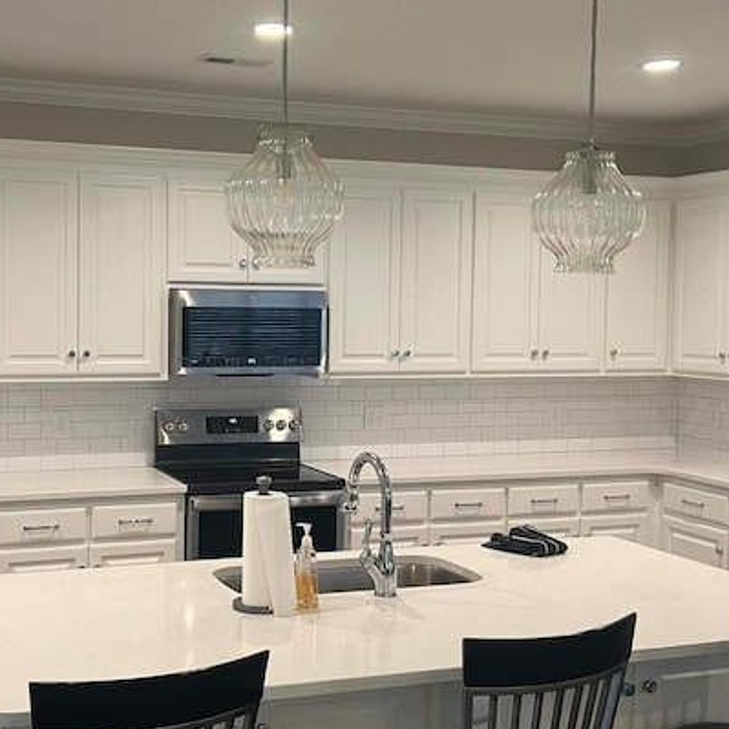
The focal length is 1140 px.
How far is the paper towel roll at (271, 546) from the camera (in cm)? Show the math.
Endpoints: (276, 491), (276, 617)
Real size ≈ 31.5 cm
Size in pixels = 617 - 491 = 126 px
Depth = focal length · real size / size in pixels = 1140 · 31.5 / 126 = 285.0 cm
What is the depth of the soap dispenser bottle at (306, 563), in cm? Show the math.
Endpoints: (304, 525), (308, 612)
Real size ≈ 22.5 cm
Size in pixels = √((308 - 304)² + (612 - 525)²) = 87 px
Depth = focal length · real size / size in pixels = 1140 · 22.5 / 87 = 294.8 cm
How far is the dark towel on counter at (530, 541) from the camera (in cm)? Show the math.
Endpoints: (491, 534), (567, 548)
Real size ≈ 24.7 cm
Size in pixels = √((567 - 491)² + (548 - 534)²) = 77 px
Depth = focal length · real size / size in pixels = 1140 · 24.7 / 77 = 365.7 cm
